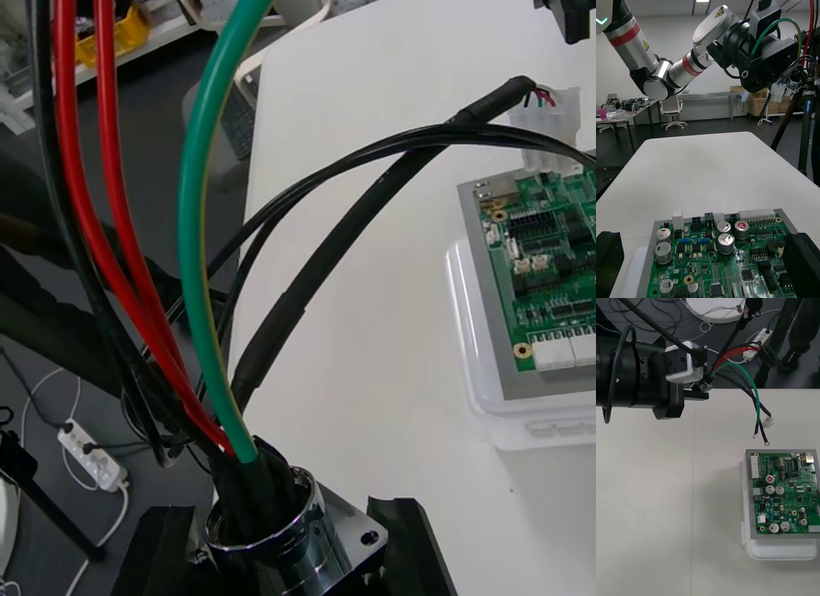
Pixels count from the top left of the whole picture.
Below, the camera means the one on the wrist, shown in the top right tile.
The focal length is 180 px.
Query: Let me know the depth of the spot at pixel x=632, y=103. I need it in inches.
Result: It's roughly 126.6 inches from the lens.
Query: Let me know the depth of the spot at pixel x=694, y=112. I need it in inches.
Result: It's roughly 208.2 inches from the lens.
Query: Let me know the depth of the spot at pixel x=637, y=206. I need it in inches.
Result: It's roughly 21.4 inches from the lens.
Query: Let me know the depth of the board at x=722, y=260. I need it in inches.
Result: It's roughly 8.0 inches from the lens.
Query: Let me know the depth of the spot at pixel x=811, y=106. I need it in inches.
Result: It's roughly 37.9 inches from the lens.
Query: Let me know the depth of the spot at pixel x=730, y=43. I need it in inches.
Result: It's roughly 15.1 inches from the lens.
